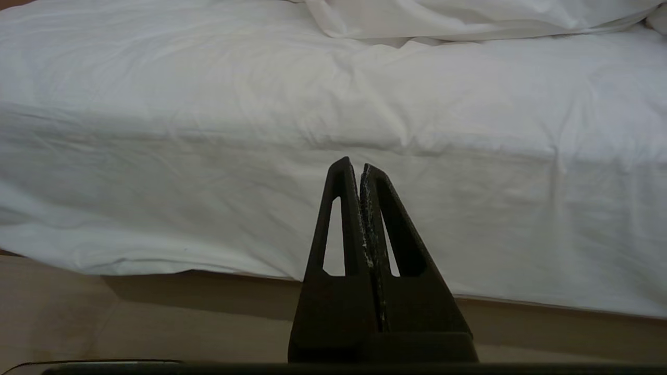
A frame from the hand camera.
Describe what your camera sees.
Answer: A dark gripper with two closed fingers points toward what looks like a bed covered in a wrinkled white sheet, with more white fabric on top and a light brown surface below.
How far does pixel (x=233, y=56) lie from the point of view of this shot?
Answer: about 42.3 centimetres
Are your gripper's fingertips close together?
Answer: Yes, the fingertips are close together.
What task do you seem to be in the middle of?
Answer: Possibly making a bed
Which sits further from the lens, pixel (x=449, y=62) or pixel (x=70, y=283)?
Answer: pixel (x=70, y=283)
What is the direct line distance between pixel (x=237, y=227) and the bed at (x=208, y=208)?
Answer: about 4.6 centimetres
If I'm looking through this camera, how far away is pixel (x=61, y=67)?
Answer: about 42.9 centimetres
